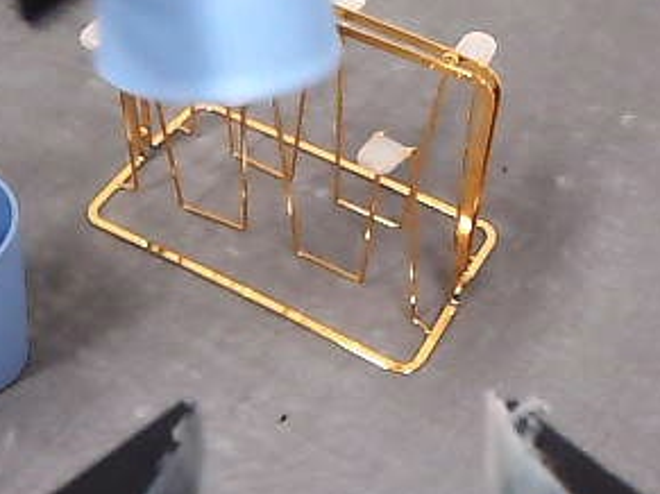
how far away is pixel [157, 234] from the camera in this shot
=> Estimated at 62 cm.
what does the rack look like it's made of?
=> it looks like it's made of shiny gold-coloured metal wire.
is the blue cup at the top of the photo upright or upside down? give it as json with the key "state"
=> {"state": "upside down"}
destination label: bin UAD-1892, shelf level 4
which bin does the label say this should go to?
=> bin UAD-1892
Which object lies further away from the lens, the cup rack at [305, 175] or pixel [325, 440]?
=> The cup rack at [305, 175], it's more distant.
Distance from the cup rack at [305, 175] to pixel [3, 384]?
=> Straight line: 22 cm.
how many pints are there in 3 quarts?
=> 6 pints
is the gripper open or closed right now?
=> it's open
